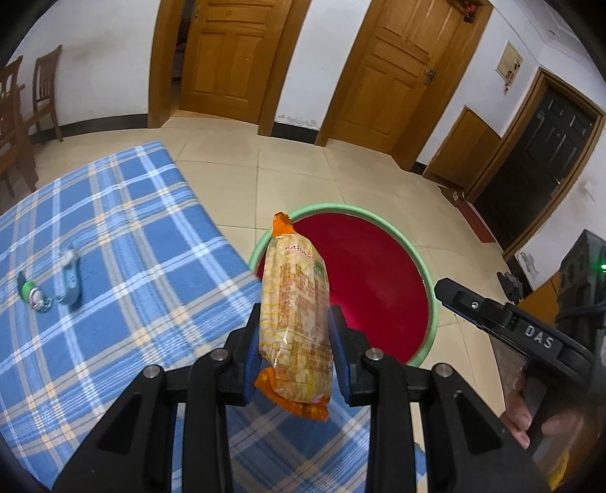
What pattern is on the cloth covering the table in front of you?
It has a plaid pattern of crossing stripes.
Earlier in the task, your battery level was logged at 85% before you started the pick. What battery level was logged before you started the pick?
85%
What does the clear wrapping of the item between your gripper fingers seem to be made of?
Thin, see-through plastic
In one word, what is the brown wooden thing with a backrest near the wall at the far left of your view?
Chair
depth of the blue plaid-covered desk at pixel (114, 228)
Use m. Use a full sentence.
The camera is 0.18m from the blue plaid-covered desk at pixel (114, 228).
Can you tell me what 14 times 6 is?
It is 84
